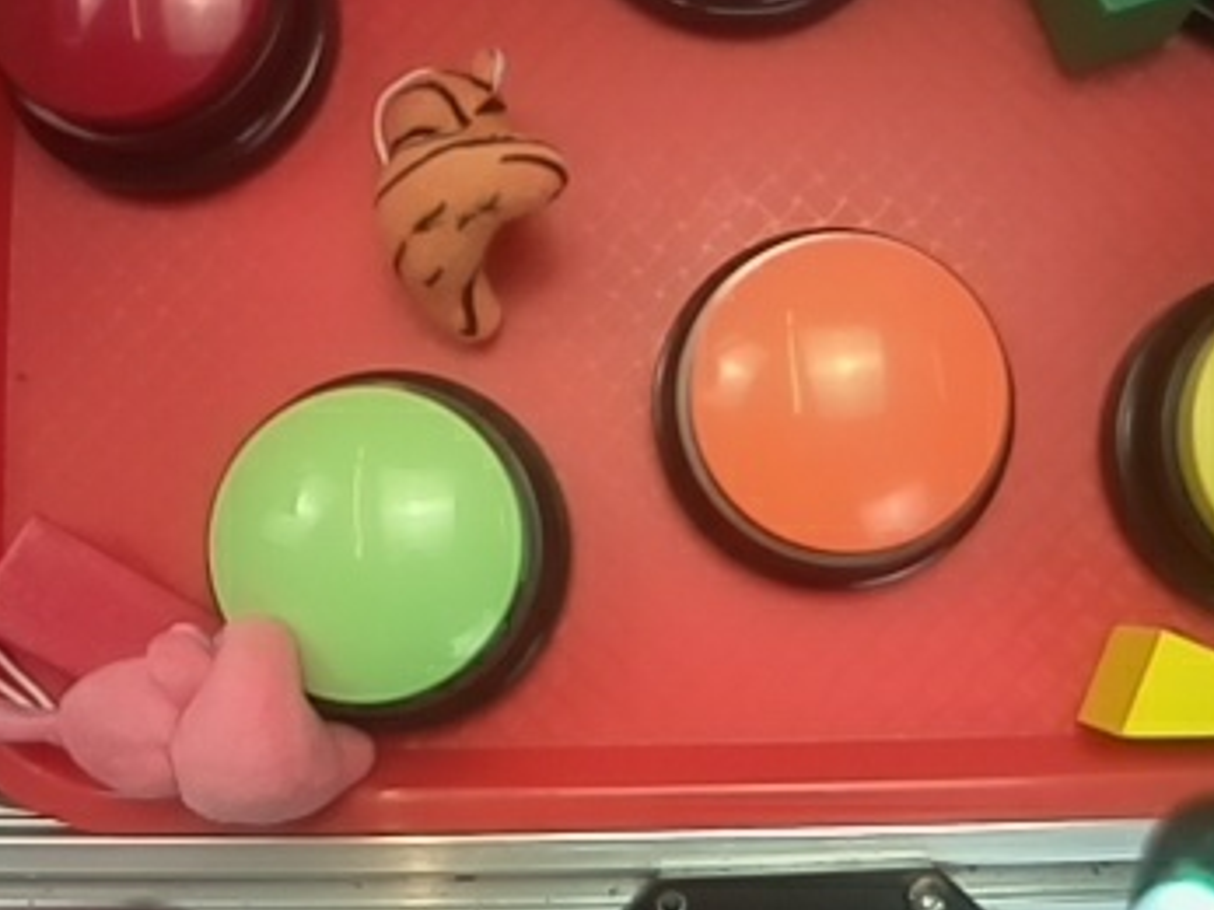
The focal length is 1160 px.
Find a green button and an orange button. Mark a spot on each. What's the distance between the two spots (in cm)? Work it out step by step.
Green button: at (379, 540), depth ≈ 25.5 cm
Orange button: at (834, 397), depth ≈ 25.7 cm
Gap across the image ≈ 10.6 cm
Depth gap = 25.7 − 25.5 = 0.2 cm
Straight-line distance = √(gap across the image² + depth gap²) = √(10.6² + 0.2²) = 10.6 cm
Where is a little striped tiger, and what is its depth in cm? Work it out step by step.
Location: (467, 187)
Opposite edges: (381, 247), (546, 148)
Apparent span = √((546 − 381)² + (247 − 148)²) = 192 px
True span ≈ 4.3 cm
Distance from the camera = focal length × true span / apparent span = 1160 × 4.3 / 192 = 26.0 cm
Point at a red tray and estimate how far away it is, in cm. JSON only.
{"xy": [697, 708], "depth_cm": 28.7}
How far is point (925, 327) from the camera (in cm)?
25.8
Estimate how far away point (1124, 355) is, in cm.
29.2
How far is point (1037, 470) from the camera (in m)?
0.291
